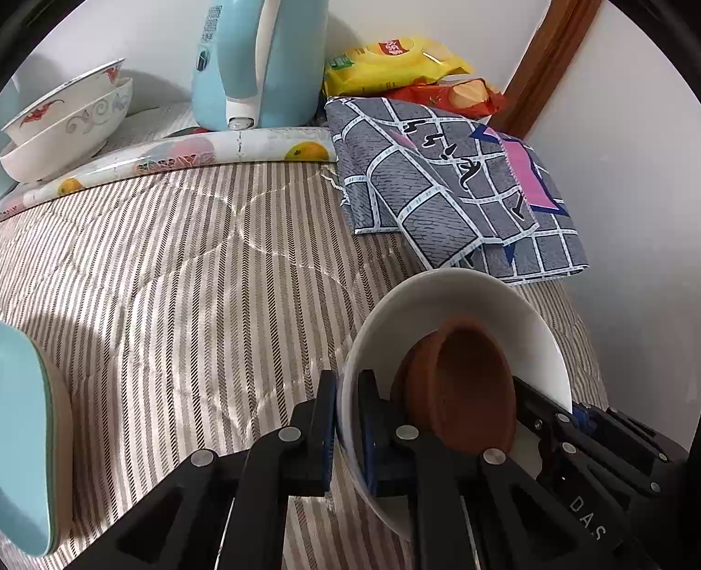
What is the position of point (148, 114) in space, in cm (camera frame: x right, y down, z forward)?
(-27.2, -24.2, 26.1)

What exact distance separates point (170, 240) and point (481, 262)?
24.2cm

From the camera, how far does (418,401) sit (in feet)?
0.308

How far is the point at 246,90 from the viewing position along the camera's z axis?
18.4 cm

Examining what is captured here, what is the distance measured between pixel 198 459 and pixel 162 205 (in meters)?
0.203

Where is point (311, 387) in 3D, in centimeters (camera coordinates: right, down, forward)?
(-2.1, 5.5, 14.5)

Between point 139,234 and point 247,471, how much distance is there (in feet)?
0.638

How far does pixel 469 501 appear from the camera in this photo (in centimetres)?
5.8

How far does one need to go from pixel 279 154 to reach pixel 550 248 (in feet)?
0.911

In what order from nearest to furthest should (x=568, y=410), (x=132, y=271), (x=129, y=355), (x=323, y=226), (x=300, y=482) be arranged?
1. (x=300, y=482)
2. (x=568, y=410)
3. (x=129, y=355)
4. (x=132, y=271)
5. (x=323, y=226)

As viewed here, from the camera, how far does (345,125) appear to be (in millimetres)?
194

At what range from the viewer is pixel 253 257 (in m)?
0.182

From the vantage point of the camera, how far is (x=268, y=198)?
21.3 centimetres

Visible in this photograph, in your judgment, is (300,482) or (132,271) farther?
(132,271)

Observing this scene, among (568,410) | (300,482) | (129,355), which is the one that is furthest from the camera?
(129,355)

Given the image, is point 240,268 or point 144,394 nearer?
point 144,394

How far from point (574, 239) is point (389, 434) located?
301 mm

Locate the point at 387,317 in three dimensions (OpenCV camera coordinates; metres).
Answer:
(0.014, 0.013, 0.109)

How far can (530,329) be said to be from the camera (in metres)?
0.127

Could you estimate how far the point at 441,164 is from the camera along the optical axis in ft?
0.713

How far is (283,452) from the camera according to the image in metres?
0.066

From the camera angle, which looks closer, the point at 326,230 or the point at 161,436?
the point at 161,436

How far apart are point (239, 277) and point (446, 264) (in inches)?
4.97
